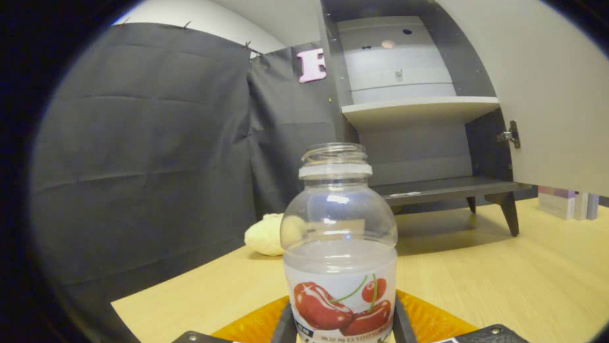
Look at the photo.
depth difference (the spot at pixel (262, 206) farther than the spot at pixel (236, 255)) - 67.6cm.
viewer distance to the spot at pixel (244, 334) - 7.1cm.
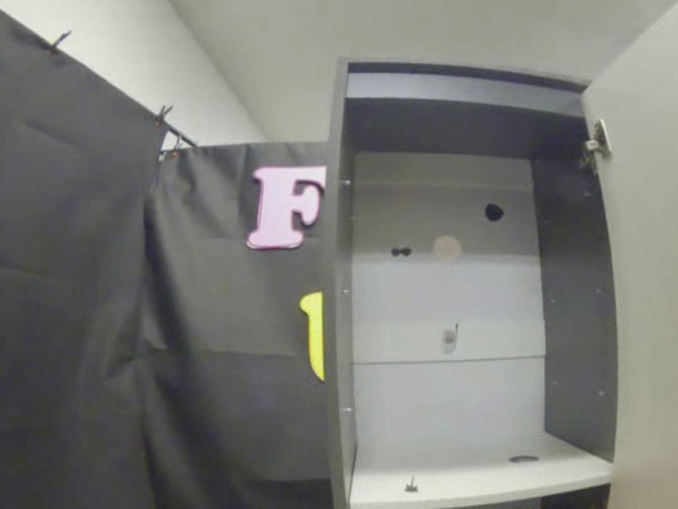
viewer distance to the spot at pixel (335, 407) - 42.6cm.
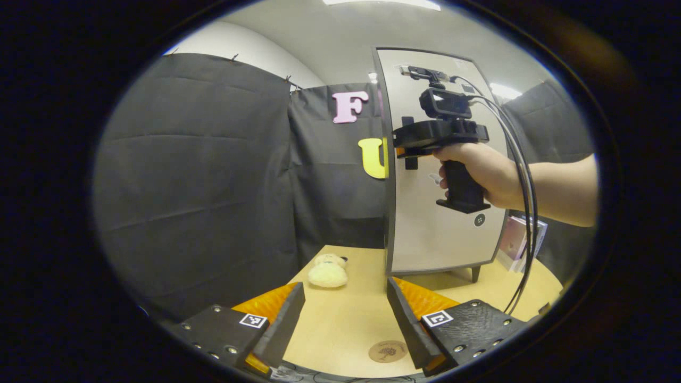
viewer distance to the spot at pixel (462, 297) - 39.9cm.
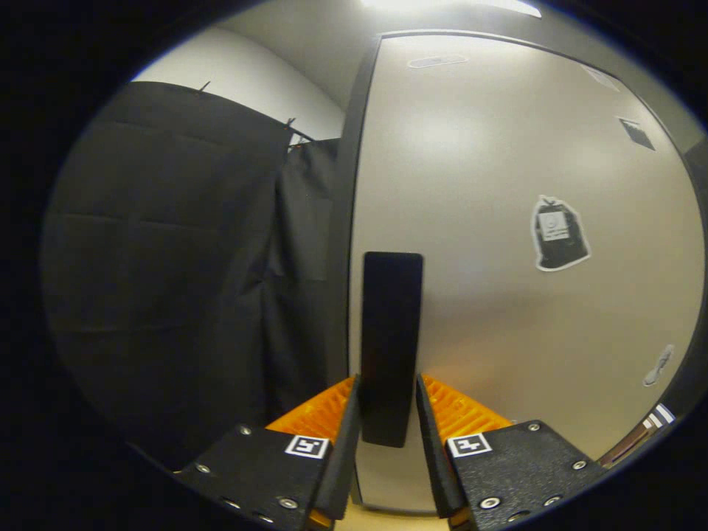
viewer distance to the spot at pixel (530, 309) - 11.0cm.
